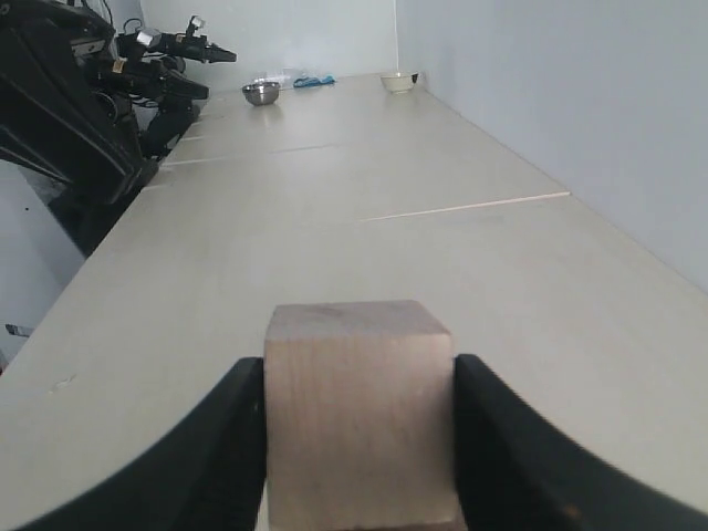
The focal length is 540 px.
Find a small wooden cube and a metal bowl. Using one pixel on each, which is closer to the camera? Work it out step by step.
Small wooden cube: pixel (360, 371), depth ≈ 10.6 cm
Metal bowl: pixel (261, 93), depth ≈ 168.7 cm
Comparison: 10.6 < 168.7
Closer: small wooden cube
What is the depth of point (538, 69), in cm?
83.0
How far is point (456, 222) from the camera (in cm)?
74.5
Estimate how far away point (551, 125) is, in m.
0.814
